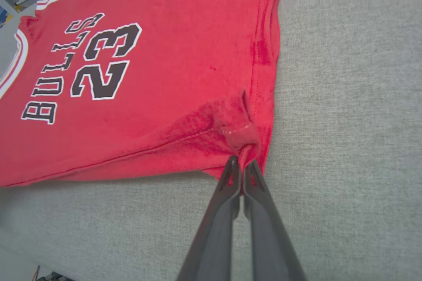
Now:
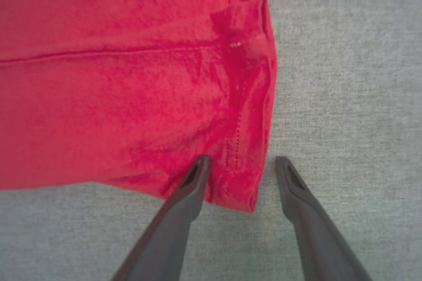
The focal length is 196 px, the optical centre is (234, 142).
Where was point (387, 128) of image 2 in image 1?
[371, 91]
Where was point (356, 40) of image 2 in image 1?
[339, 41]
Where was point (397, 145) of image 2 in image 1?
[381, 102]
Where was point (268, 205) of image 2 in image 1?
[279, 149]
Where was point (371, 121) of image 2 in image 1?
[356, 87]
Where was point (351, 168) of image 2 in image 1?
[344, 121]
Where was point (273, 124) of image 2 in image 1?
[283, 93]
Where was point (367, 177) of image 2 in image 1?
[359, 127]
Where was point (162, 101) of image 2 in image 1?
[214, 83]
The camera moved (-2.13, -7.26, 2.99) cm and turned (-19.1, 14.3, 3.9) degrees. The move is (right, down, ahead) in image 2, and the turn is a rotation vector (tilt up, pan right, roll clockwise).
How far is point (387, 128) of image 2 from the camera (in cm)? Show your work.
In image 1: (371, 91)
Lens distortion: small
With the camera's turn undone = (371, 91) rotated by (19.1, -14.3, -3.9) degrees = (316, 16)
Parallax in y = 16 − 128 = -112 px
Pixels from centre = 16 − 142 = -126 px
Depth = (focal length × move down − pixels from centre × move ahead) ÷ parallax = (196 × (-7.26) − (-126) × 2.99) ÷ (-112) = (-1422.96 − (-376.74)) ÷ (-112) = -1046.22 ÷ (-112) = 9.3 cm
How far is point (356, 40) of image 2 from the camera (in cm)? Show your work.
In image 1: (339, 41)
Lens distortion: small
With the camera's turn undone = (339, 41) rotated by (19.1, -14.3, -3.9) degrees = (291, -52)
Parallax in y = -52 − 40 = -92 px
Pixels from centre = -52 − 142 = -194 px
Depth = (focal length × move down − pixels from centre × move ahead) ÷ parallax = (196 × (-7.26) − (-194) × 2.99) ÷ (-92) = (-1422.96 − (-580.06)) ÷ (-92) = -842.9 ÷ (-92) = 9.2 cm
